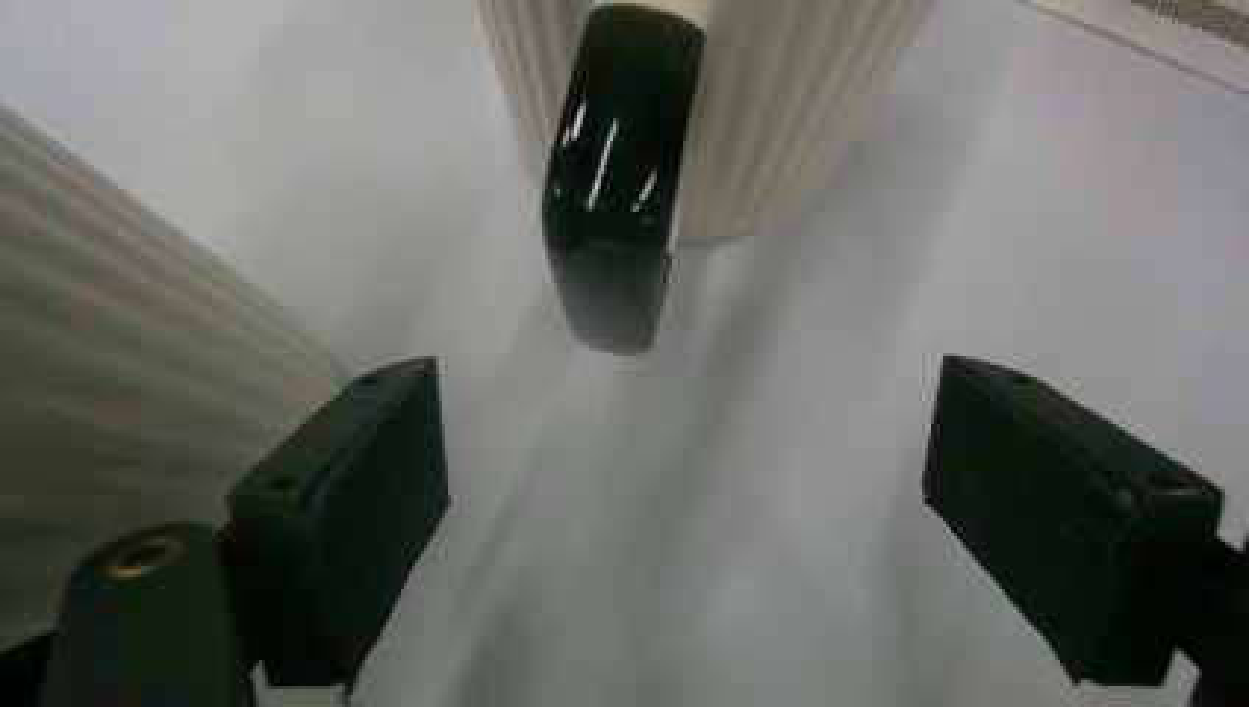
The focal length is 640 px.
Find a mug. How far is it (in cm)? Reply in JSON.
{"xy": [634, 95], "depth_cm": 7.2}
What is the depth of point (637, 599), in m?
0.13
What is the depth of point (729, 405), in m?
0.14
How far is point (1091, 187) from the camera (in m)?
0.16
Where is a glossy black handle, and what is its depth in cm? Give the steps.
Pixel: (614, 172)
Endpoints: (548, 167), (676, 187)
Span in the image = sqrt((676 - 548)**2 + (187 - 167)**2) = 130 px
Actual span ~ 1.5 cm
Depth = focal length * actual span / span in the image = 640 * 1.5 / 130 = 7.4 cm
